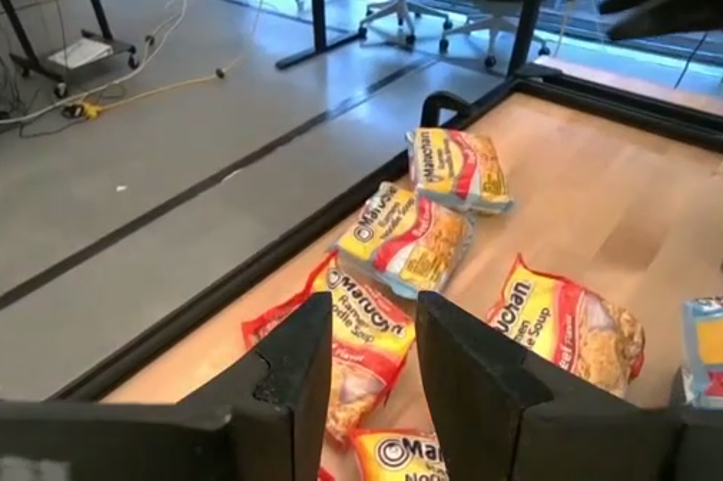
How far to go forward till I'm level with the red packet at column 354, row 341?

Roughly 220mm

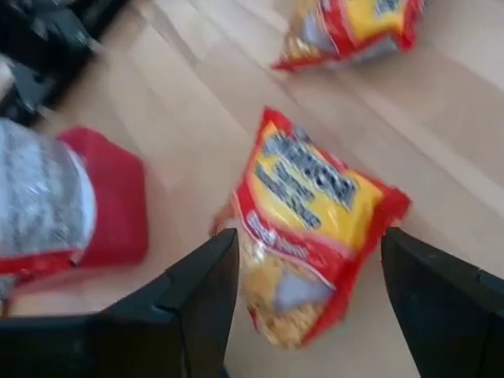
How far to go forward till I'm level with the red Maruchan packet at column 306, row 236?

Roughly 69mm

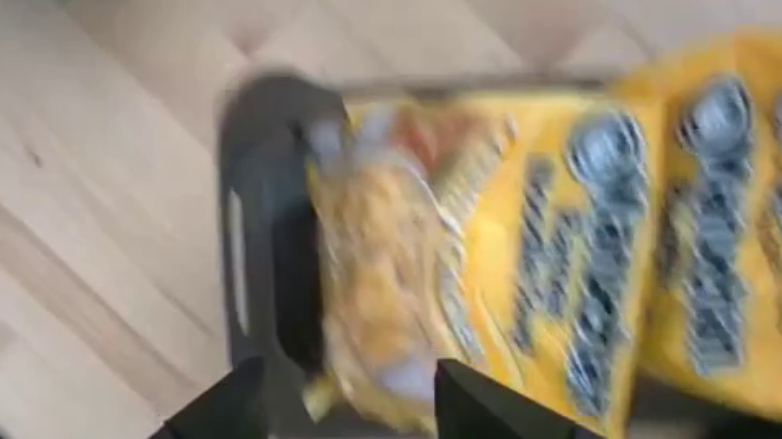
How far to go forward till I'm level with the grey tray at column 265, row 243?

Roughly 170mm

